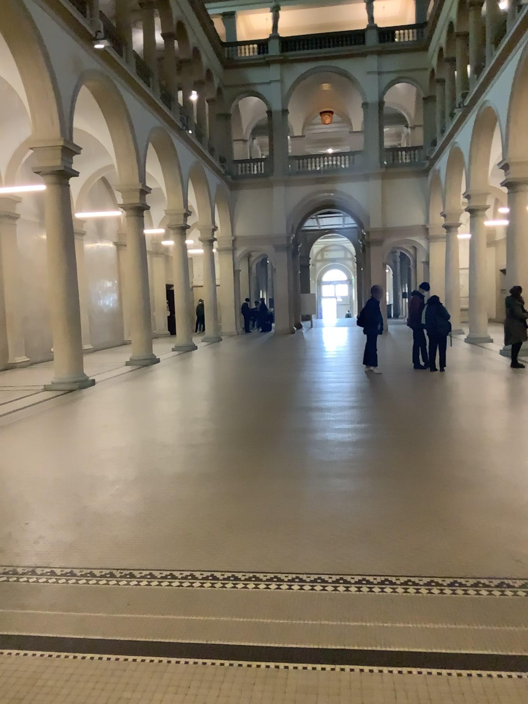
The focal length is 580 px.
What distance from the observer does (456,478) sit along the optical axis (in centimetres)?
478

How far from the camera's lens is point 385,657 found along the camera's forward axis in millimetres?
2533

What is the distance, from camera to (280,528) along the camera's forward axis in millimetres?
3994

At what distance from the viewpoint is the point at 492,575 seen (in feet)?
10.6

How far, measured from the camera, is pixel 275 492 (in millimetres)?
4684

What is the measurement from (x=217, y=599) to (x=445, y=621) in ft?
3.78

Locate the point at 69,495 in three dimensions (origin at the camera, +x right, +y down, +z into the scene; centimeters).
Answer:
(-157, 122, 470)

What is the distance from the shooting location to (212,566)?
347 cm

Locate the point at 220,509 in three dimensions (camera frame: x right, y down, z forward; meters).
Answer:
(-0.32, 1.24, 4.38)

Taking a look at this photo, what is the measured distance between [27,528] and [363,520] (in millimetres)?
2362

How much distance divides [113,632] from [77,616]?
0.86ft

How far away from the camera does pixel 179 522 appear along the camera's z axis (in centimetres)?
415

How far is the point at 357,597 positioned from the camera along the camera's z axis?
3.03 meters

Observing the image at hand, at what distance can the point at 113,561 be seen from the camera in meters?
3.56

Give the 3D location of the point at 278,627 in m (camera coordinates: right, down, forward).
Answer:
(0.07, 1.35, 2.79)
